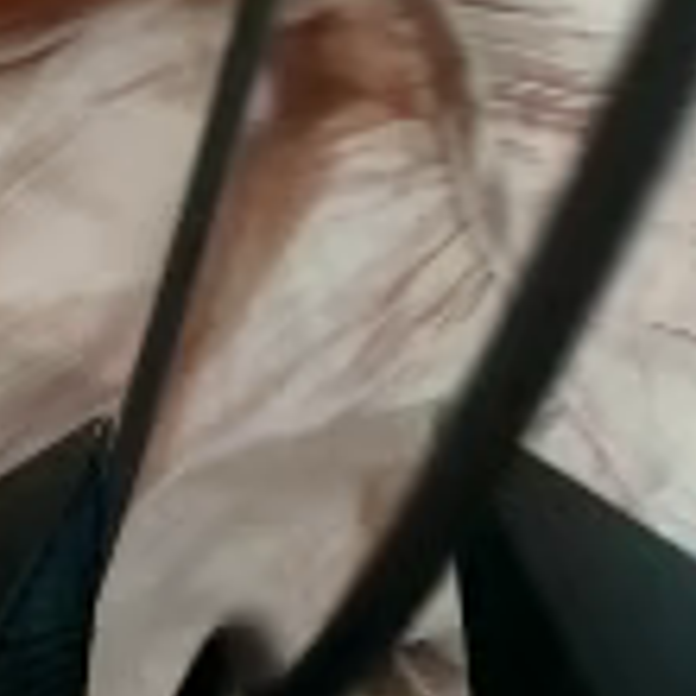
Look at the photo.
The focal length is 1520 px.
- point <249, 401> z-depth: 223 mm
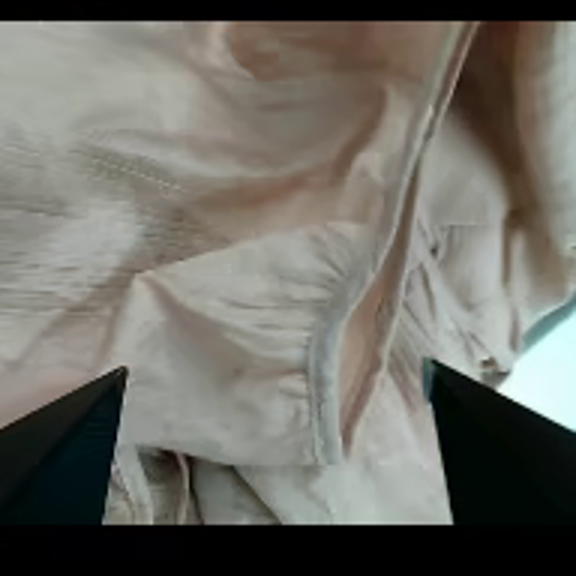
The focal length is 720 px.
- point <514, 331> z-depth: 361 mm
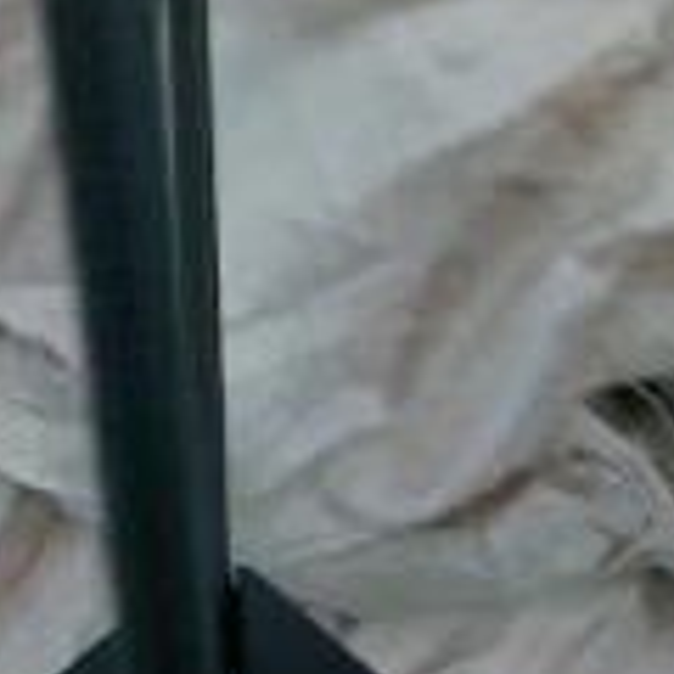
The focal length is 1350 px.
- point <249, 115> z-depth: 357 mm
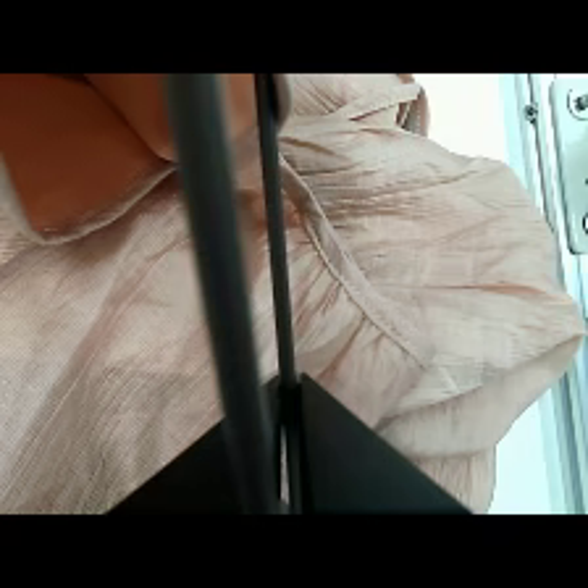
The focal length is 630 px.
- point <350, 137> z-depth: 267 mm
